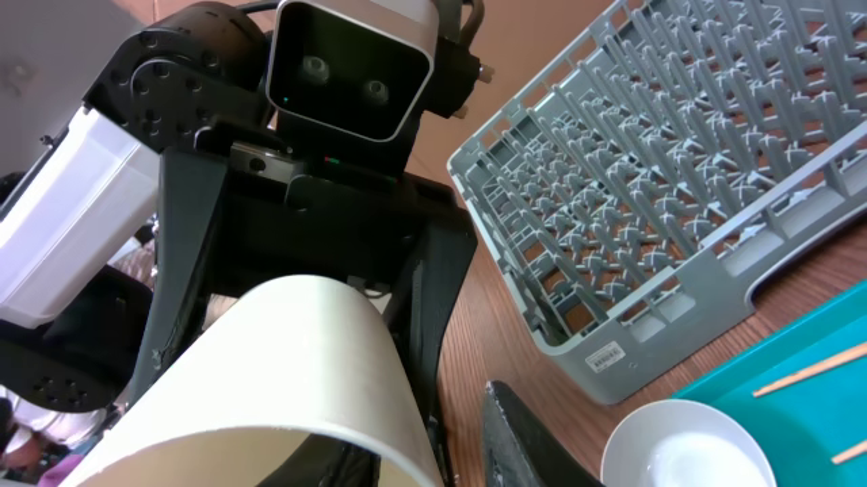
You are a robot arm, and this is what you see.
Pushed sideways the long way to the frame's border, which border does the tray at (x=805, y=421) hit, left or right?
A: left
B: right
A
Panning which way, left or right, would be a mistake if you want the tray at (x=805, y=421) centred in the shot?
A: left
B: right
A
